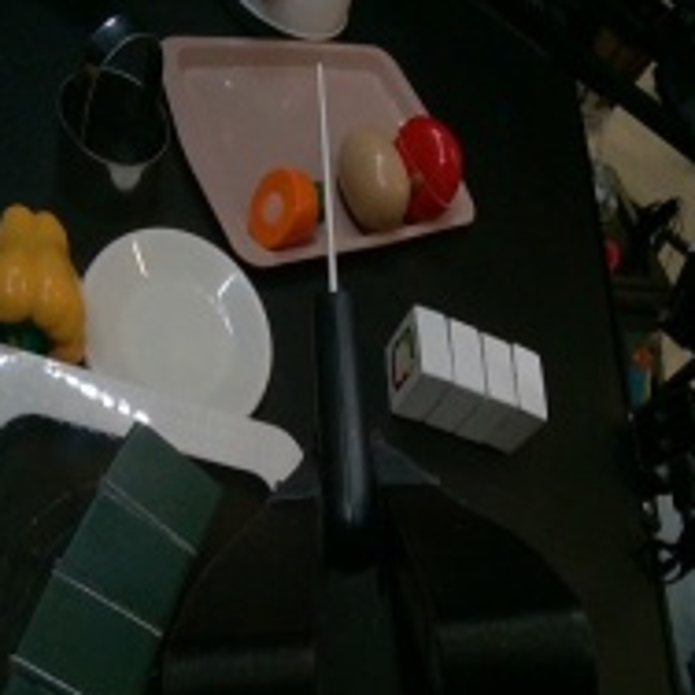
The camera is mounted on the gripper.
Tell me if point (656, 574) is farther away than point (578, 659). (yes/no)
Yes.
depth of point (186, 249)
That's 32.5cm.
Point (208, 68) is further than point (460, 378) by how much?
It's 6.3cm farther away.
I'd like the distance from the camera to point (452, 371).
Close to 34.6cm.
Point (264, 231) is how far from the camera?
The camera is 35.3cm from point (264, 231).
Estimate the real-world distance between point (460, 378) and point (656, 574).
~18.7cm
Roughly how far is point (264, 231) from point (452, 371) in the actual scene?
approx 13.0cm
